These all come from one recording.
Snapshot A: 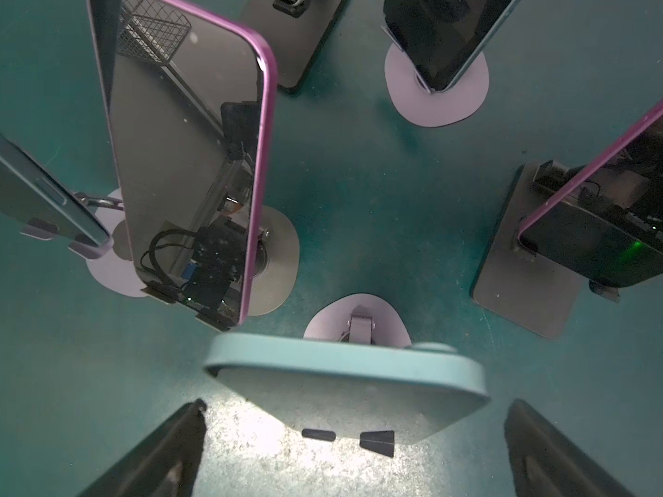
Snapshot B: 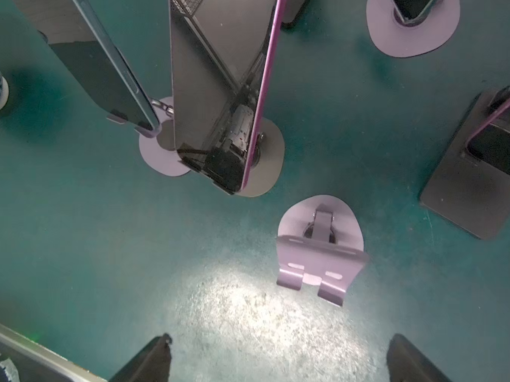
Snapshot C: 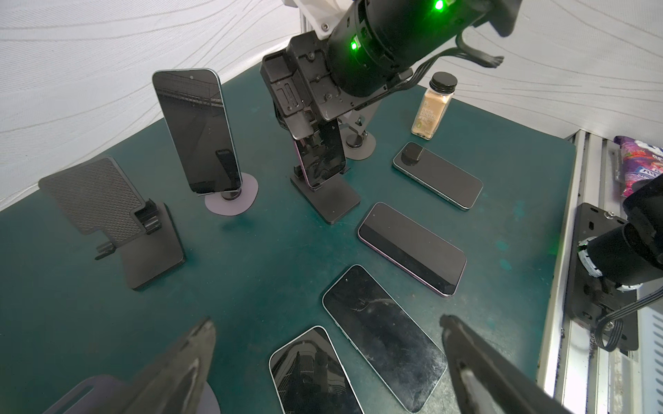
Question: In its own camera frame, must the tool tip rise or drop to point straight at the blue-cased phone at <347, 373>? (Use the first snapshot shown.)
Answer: up

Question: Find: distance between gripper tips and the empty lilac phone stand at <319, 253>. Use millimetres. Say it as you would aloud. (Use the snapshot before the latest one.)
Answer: sixty-nine millimetres

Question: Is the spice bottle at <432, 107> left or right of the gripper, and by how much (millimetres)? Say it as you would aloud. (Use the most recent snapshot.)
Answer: right by one hundred ninety-four millimetres

